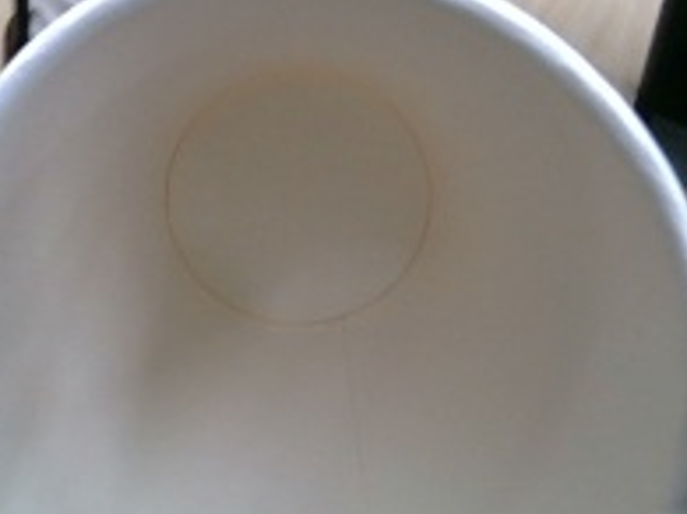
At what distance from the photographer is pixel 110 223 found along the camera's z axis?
0.101m

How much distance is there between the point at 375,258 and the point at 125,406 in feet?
0.175

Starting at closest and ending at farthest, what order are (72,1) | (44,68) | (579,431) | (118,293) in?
(44,68) → (579,431) → (118,293) → (72,1)

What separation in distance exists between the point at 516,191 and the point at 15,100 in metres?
0.056

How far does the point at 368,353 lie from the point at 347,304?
17 mm

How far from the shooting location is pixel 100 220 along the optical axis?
0.318 feet

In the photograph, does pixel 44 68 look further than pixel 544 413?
No

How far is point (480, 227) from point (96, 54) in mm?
56

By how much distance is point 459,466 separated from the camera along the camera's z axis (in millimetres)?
97

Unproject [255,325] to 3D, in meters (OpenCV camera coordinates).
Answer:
(-0.016, 0.012, 0.135)

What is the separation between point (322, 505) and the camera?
3.93 inches

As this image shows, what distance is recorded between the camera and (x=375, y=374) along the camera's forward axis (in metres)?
0.119

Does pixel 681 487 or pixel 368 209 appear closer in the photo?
pixel 681 487

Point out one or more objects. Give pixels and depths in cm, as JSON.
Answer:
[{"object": "cup", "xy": [301, 181], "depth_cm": 12.6}]

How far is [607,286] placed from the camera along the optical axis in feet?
0.264

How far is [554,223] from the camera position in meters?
0.086

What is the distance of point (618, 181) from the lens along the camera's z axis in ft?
0.243

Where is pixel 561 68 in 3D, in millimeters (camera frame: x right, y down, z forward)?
(18, -16, 69)
